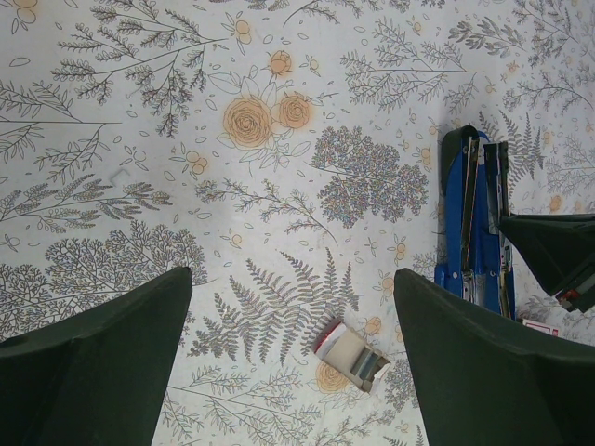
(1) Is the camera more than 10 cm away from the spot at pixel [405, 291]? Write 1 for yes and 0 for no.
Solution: 1
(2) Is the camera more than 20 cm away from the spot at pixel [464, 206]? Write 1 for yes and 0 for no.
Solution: 1
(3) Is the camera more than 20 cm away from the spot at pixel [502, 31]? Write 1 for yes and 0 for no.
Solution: 1
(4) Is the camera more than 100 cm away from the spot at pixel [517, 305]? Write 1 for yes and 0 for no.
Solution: 0
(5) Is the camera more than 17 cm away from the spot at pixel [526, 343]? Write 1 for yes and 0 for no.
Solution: 0
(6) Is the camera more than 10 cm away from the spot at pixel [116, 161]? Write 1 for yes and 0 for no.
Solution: 1
